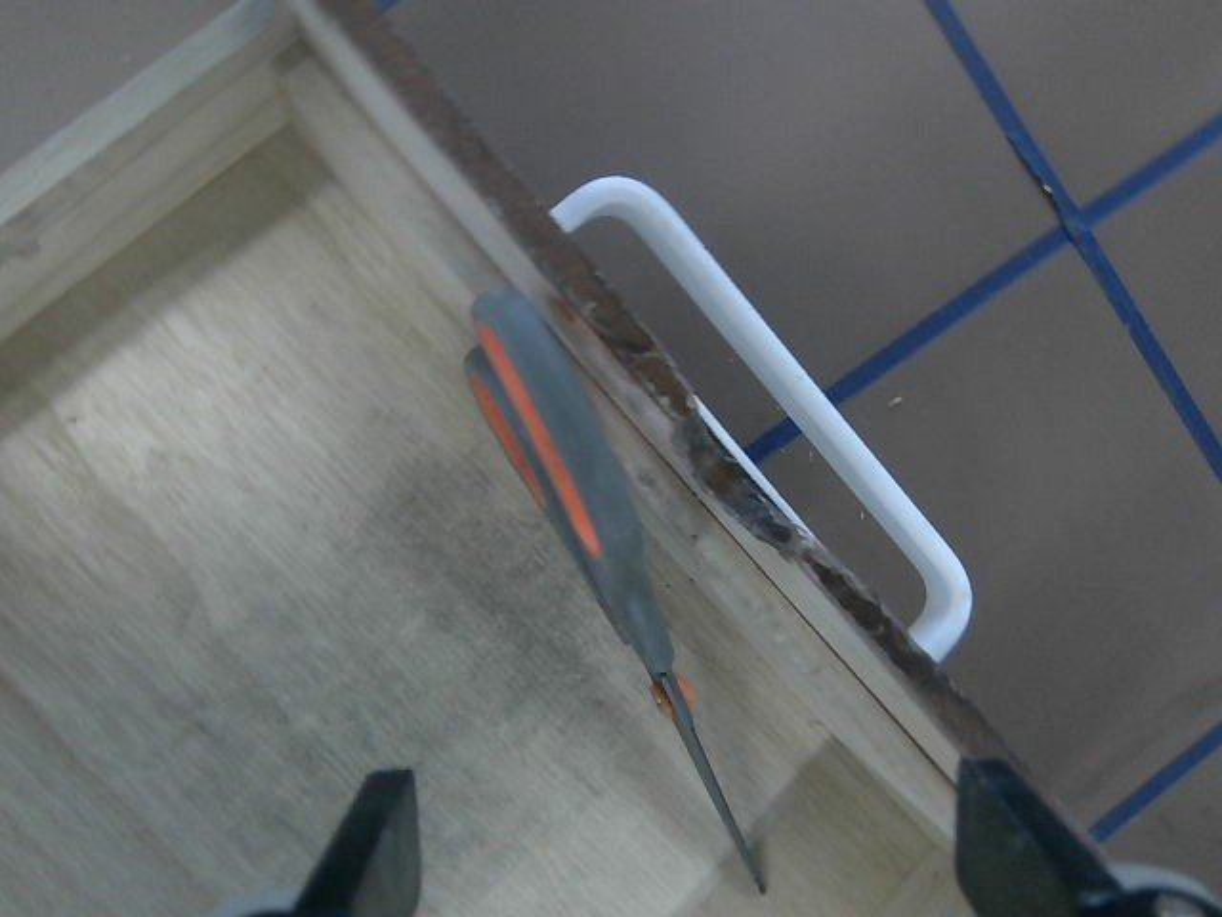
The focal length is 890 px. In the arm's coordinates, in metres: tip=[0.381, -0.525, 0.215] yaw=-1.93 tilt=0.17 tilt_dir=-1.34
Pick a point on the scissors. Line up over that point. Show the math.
Scissors: pixel (527, 392)
Going straight down, the gripper lands at: (607, 652)
Gap right in the image ≈ -0.025 m
Gap up in the image ≈ 0.074 m
Image right, in the arm's axes = (cos(yaw), sin(yaw)) = (cos(-1.93), sin(-1.93)) = (-0.352, -0.936)
Image up, in the arm's axes = (-sin(yaw), cos(yaw)) = (0.936, -0.352)
Move = gap right × image right + gap up × image up = -0.025 × (-0.352, -0.936) + 0.074 × (0.936, -0.352) = (0.078, -0.003) m
Target = tip + move = (0.381, -0.525) + (0.078, -0.003) = (0.459, -0.528) m
Length of the move = √(0.078² + (-0.003)²) = 0.078 m
Lined up before moving (within 0.02 m)? 0.078 ≥ 0.02, so no
